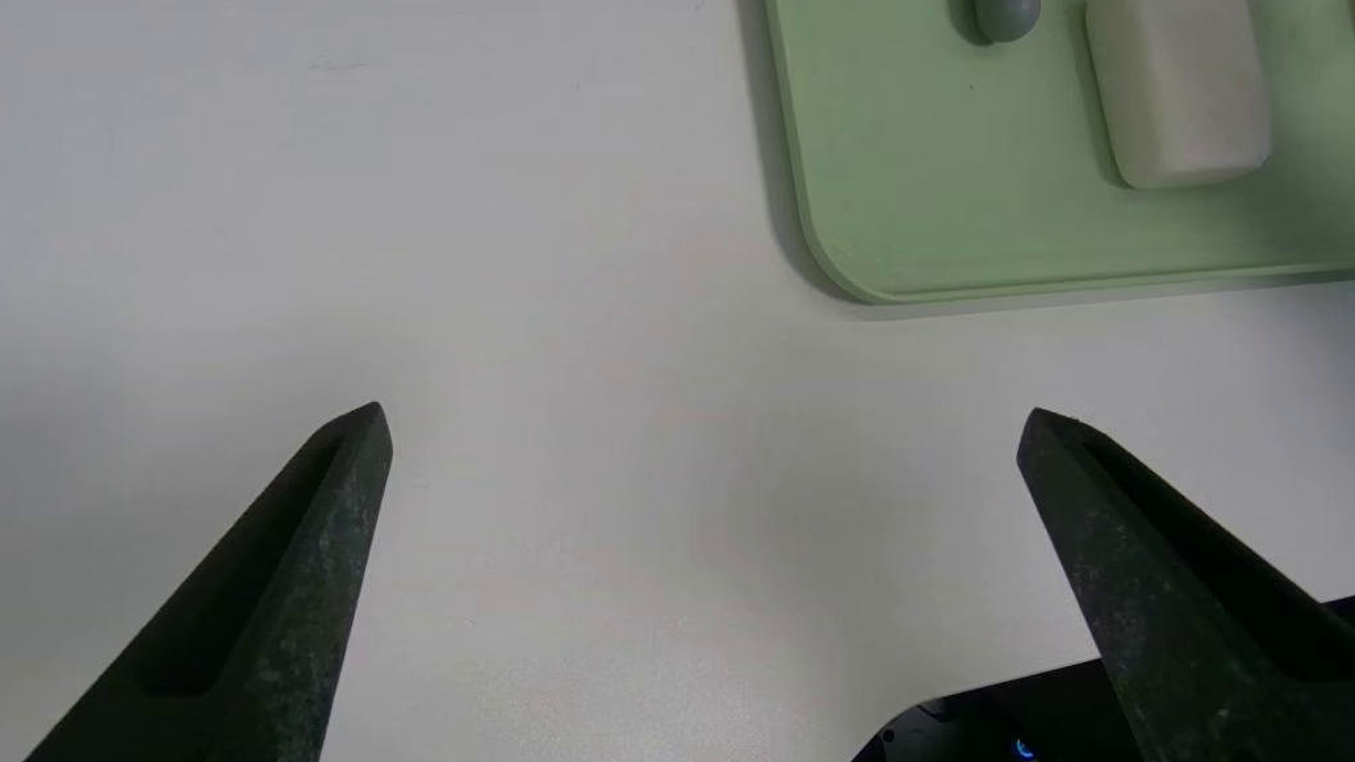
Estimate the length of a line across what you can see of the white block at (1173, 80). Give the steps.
Real size ≈ 6.3 cm
Opposite edges: (1100, 94), (1259, 64)
Size in pixels = √((1259 - 1100)² + (94 - 64)²) = 162 px
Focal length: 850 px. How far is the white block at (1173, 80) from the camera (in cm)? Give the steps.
Depth = focal length · real size / size in pixels = 850 · 6.3 / 162 = 33.1 cm
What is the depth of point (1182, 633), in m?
0.090
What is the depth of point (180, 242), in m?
0.250
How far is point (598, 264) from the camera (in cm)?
28.4
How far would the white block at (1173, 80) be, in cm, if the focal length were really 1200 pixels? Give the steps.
Depth = focal length · real size / size in pixels = 1200 · 6.3 / 162 = 46.7 cm
